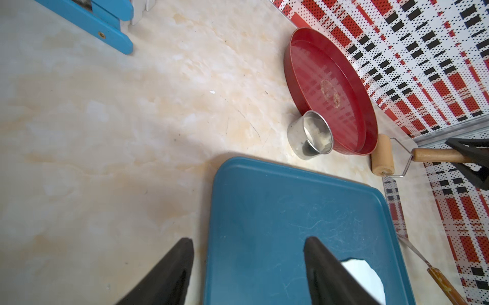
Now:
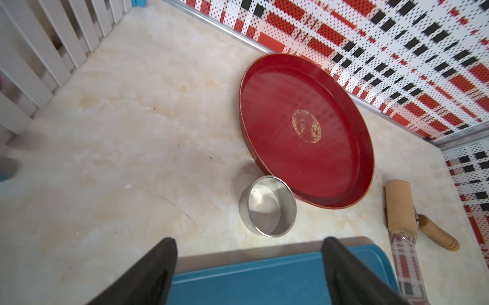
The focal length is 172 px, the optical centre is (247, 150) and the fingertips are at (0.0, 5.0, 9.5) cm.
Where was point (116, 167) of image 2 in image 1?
[203, 75]
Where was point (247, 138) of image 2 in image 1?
[294, 86]
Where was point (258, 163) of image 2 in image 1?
[301, 107]
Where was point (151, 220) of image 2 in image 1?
[230, 122]
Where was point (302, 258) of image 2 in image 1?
[332, 183]
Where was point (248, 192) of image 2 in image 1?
[298, 121]
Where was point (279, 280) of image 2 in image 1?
[317, 191]
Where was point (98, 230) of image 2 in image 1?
[195, 116]
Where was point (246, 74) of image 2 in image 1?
[292, 38]
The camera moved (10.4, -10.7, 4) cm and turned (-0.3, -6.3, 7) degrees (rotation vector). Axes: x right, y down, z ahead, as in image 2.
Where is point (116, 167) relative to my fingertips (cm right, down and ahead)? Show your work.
Match in image 1: (203, 75)
Lens distortion: small
Without the rotation = (203, 75) rotated by (0.3, 6.3, -7) degrees = (214, 80)
Parallax in x = 214 - 116 = 98 px
Pixels from centre = 214 - 247 = -33 px
Depth = (focal length · move right - pixels from centre · move ahead) / parallax = (172 · 10.4 - (-33) · 4) / 98 = (1788.8 - (-132)) / 98 = 1920.8 / 98 = 19.6 cm
Right of the camera ≈ -15.0 cm
Down from the camera ≈ 1.8 cm
From the fingertips = (right, down, depth) - fingertips = (-15.0, 1.8, 19.6) - (0.0, 5.0, 9.5) = (-15.0, -3.2, 10.1) cm
Between the fingers? no
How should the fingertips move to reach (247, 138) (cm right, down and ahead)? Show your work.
Match in image 1: (294, 86)
Lens distortion: small
Without the rotation = (294, 86) rotated by (0.3, 6.3, -7) degrees = (306, 76)
Parallax in y = 76 - 138 = -62 px
Pixels from centre = 76 - 150 = -74 px
Depth = (focal length · move down - pixels from centre · move ahead) / parallax = (172 · (-10.7) - (-74) · 4) / (-62) = (-1840.4 - (-296)) / (-62) = -1544.4 / (-62) = 24.9 cm
Right of the camera = (x - centre x) · depth / focal length = (247 - 247) · 24.9 / 172 = 0.0 cm
Down from the camera = (y - centre y) · depth / focal length = (138 - 150) · 24.9 / 172 = -1.7 cm
From the fingertips = (right, down, depth) - fingertips = (0.0, -1.7, 24.9) - (0.0, 5.0, 9.5) = (0.0, -6.7, 15.4) cm
Between the fingers? no
